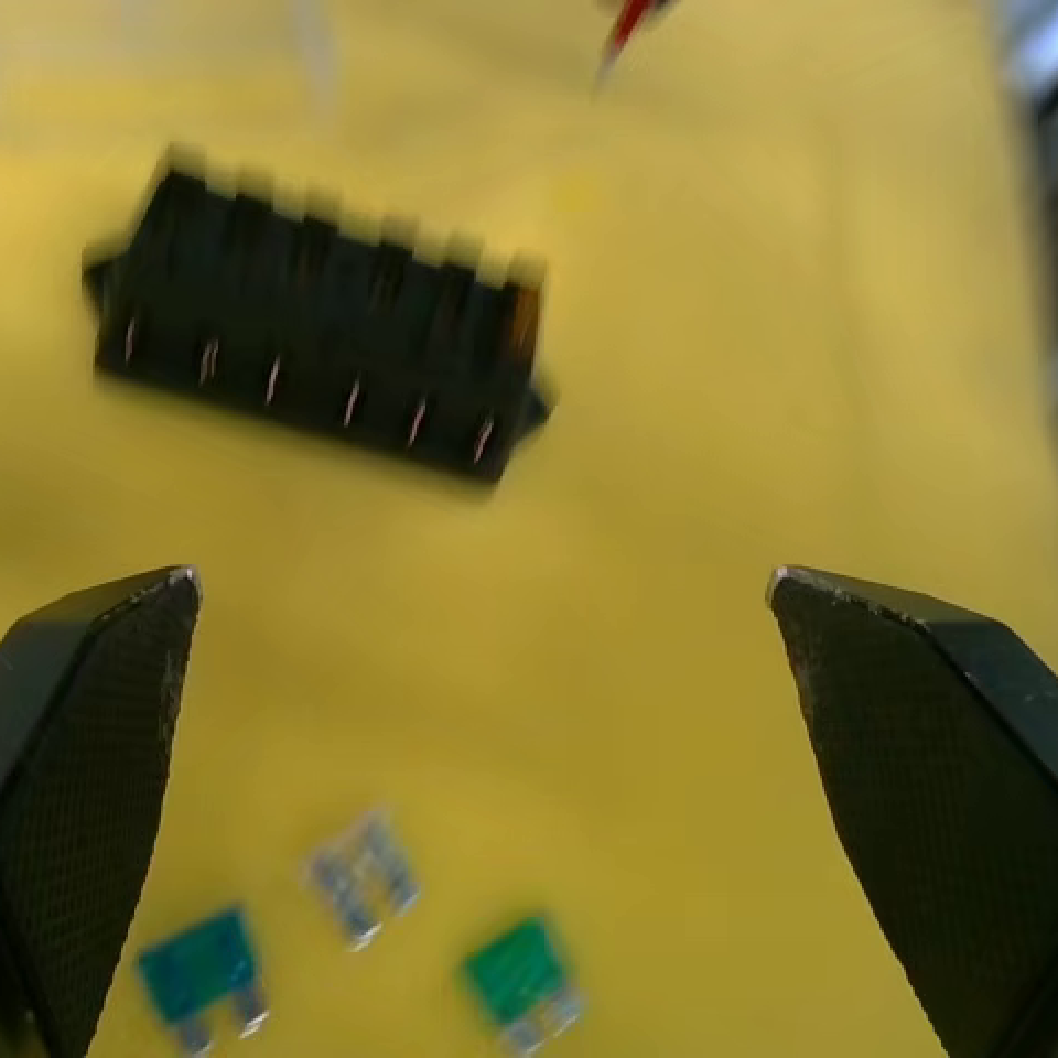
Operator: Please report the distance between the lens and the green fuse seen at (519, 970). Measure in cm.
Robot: 15.0
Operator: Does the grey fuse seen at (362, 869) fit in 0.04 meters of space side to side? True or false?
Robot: true
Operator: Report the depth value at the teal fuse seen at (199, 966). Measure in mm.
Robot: 139
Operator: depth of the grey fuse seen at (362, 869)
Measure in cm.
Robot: 15.2
